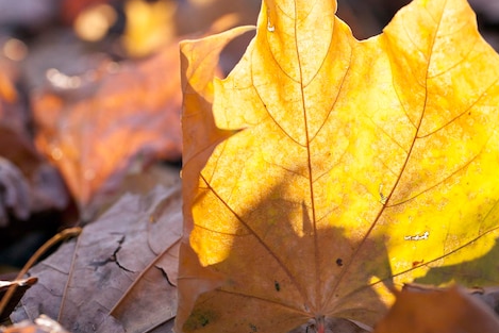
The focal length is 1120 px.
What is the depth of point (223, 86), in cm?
28.5
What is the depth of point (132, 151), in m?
0.425
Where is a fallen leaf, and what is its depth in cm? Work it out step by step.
Position in the image: (109, 122)
Endpoints: (53, 163), (177, 73)
Size in the image = sqrt((177 - 53)^2 + (163 - 73)^2) = 153 px
Actual size: about 6.0 cm
Depth = focal length * actual size / size in the image = 1120 * 6.0 / 153 = 43.9 cm
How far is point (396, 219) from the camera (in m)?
0.292
